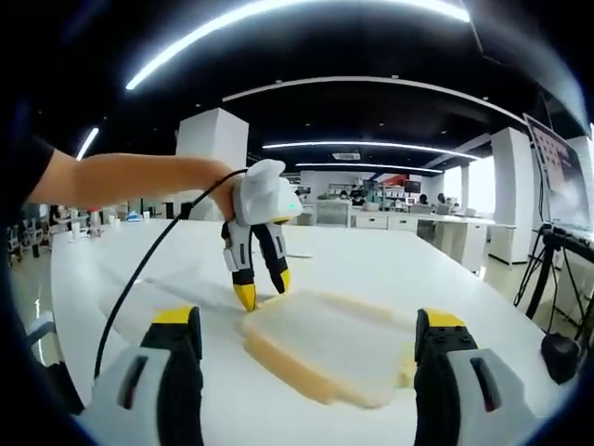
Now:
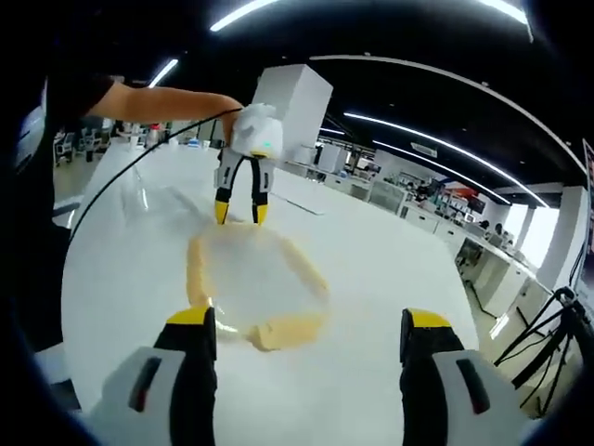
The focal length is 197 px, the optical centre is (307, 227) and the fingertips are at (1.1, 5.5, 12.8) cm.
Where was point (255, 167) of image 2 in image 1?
[264, 234]
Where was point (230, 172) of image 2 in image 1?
[245, 248]
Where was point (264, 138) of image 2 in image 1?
[285, 201]
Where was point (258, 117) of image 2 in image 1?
[275, 179]
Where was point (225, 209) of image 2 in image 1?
[254, 291]
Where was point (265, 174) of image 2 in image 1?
[277, 237]
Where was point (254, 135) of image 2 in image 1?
[275, 200]
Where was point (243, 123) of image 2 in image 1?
[260, 189]
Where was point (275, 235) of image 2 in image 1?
[309, 293]
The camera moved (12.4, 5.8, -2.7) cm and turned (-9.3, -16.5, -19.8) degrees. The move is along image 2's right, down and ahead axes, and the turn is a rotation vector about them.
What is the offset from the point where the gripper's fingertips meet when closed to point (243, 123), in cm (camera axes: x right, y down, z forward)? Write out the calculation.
Match in image 1: (260, 189)
Lens distortion: too large to triangulate
Estimated depth ~ 22.5 cm
Right of the camera ~ -8.5 cm
Down from the camera ~ -13.8 cm
From the fingertips = (right, down, depth) - fingertips = (-8.5, -13.8, 22.5) - (1.1, 5.5, 12.8) = (-9.6, -19.3, 9.7) cm
Between the fingers? no
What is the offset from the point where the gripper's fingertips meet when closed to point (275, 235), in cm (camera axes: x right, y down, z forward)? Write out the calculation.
Match in image 1: (309, 293)
Lens distortion: small
Corrected for the turn = (309, 293) rotated by (9.3, 16.5, 19.8) degrees = (348, 267)
Parallax in x = 348 - 275 = 73 px
Pixels from centre = 348 - 307 = 41 px
Depth = (focal length * move right - pixels from centre * move ahead) / parallax = (197 * 12.4 - 41 * (-2.7)) / 73 = (2442.8 - (-110.7)) / 73 = 2553.5 / 73 = 35.0 cm
Right of the camera ~ -5.8 cm
Down from the camera ~ 1.5 cm
From the fingertips = (right, down, depth) - fingertips = (-5.8, 1.5, 35.0) - (1.1, 5.5, 12.8) = (-6.9, -4.0, 22.2) cm
Between the fingers? no
